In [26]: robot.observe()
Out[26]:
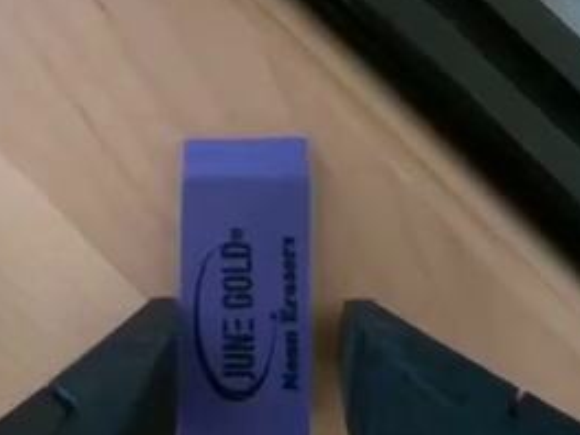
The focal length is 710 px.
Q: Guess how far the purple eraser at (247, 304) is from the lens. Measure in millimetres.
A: The camera sees the purple eraser at (247, 304) at a depth of 91 millimetres.
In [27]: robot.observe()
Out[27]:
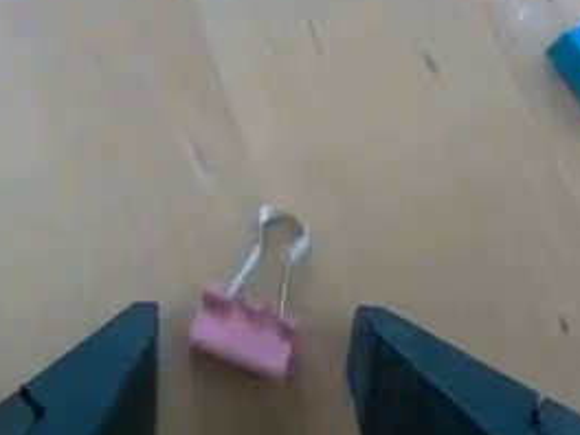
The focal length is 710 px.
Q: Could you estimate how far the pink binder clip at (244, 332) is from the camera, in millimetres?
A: From the viewpoint of this photo, the pink binder clip at (244, 332) is 113 millimetres away.
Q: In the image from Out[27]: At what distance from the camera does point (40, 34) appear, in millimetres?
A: Along the camera's viewing axis, point (40, 34) is 121 millimetres out.
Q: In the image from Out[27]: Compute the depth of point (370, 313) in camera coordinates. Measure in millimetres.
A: As far as I can tell, point (370, 313) is 106 millimetres from the camera.
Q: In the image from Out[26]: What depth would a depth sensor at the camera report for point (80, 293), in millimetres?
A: Point (80, 293) has a depth from the camera of 100 millimetres.
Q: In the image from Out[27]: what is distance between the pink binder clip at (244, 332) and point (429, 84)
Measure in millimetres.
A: distance from the pink binder clip at (244, 332) to point (429, 84) is roughly 52 millimetres
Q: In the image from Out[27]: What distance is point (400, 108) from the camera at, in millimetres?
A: The z-distance from the camera to point (400, 108) is 123 millimetres.
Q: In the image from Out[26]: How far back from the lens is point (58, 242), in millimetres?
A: From where the picture was taken, point (58, 242) is about 100 millimetres away.
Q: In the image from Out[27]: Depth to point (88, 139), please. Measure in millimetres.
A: The camera depth at point (88, 139) is 118 millimetres.
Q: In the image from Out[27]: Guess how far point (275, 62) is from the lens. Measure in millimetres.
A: Measured from the camera, point (275, 62) is 123 millimetres away.
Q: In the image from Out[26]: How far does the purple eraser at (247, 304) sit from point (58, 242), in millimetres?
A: As the crow flies, point (58, 242) to the purple eraser at (247, 304) is 31 millimetres.
